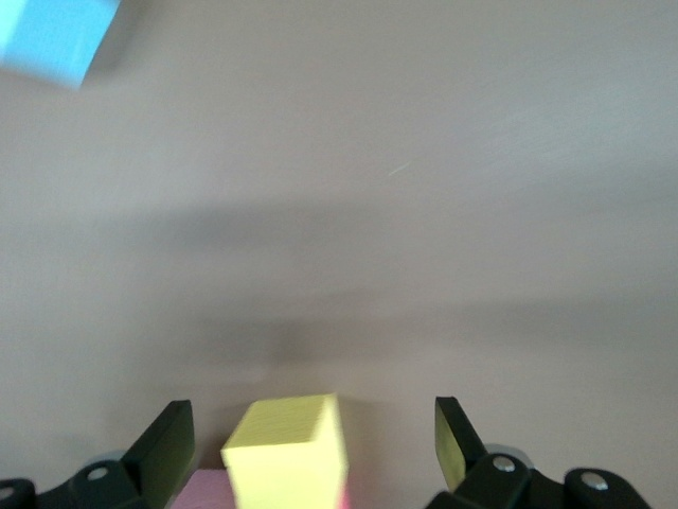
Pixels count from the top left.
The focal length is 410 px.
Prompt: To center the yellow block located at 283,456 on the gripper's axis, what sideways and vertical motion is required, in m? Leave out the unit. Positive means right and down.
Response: -0.023, 0.069

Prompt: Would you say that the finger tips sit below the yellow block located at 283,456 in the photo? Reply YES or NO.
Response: NO.

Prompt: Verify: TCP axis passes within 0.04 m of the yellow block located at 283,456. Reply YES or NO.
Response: NO.

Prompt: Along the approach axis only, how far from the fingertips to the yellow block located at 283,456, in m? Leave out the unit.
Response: 0.073

